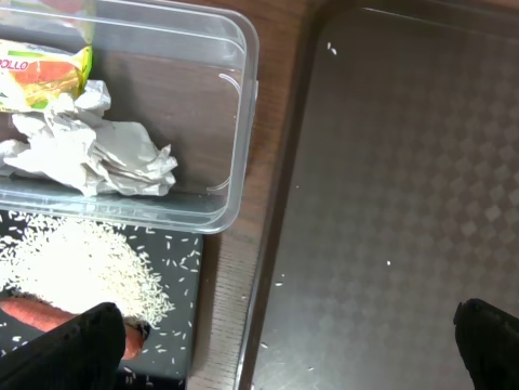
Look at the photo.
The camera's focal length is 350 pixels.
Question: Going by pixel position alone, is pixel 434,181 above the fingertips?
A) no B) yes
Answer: B) yes

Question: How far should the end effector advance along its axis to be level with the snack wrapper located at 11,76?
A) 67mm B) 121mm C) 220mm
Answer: C) 220mm

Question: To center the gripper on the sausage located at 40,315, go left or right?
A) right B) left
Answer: B) left

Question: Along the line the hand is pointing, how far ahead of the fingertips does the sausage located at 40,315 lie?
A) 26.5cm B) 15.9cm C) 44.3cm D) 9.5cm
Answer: B) 15.9cm

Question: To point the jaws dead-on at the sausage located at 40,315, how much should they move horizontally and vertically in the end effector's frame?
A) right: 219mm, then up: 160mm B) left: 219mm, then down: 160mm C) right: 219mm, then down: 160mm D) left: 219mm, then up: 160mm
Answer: B) left: 219mm, then down: 160mm

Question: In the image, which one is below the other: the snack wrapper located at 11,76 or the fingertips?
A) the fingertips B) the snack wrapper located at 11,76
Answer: A) the fingertips

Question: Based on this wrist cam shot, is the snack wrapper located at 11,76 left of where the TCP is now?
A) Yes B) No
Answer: A) Yes

